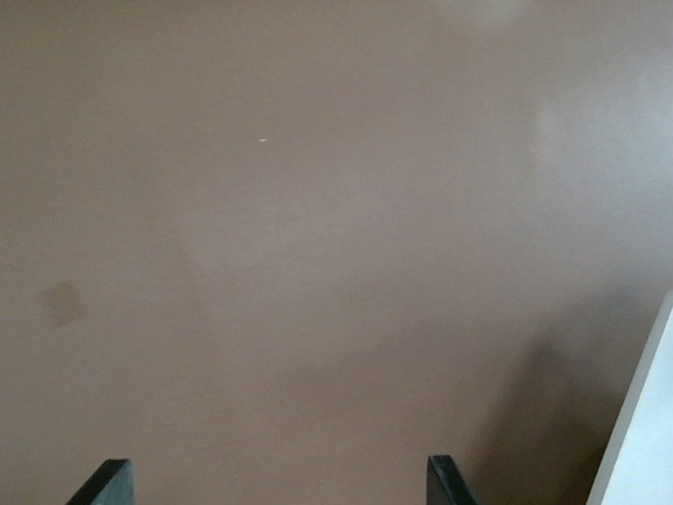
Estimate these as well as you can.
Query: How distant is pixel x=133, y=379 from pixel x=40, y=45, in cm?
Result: 26 centimeters
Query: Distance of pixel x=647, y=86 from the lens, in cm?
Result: 72 centimeters
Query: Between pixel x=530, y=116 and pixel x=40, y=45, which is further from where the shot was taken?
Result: Pixel x=530, y=116
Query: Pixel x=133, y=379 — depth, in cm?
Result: 36 centimeters
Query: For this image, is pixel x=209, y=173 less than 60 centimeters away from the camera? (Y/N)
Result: Y
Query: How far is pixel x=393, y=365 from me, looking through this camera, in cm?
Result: 46 centimeters
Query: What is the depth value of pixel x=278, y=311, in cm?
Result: 42 centimeters
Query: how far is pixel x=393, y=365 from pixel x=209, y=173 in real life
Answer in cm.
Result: 24 centimeters
